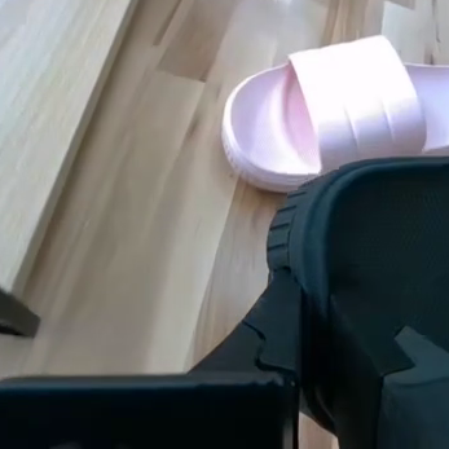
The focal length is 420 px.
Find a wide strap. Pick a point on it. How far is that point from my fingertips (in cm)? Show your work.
Where the fingertips would meet: pixel (318, 293), depth: about 11.0 cm
Wide strap: pixel (352, 78), depth: about 27.9 cm
Forward = object depth - fingertip depth = 27.9 - 11.0 = 16.9 cm
Right of the fingertips: about 3.8 cm
Down from the fingertips: about -11.3 cm
Straight-line distance = sqrt(forward^2 + right^2 + down^2) = sqrt(16.9^2 + 3.8^2 + (-11.3)^2) = 20.7 cm
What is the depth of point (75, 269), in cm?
24.1
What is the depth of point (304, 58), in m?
0.291
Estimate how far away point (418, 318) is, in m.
0.114
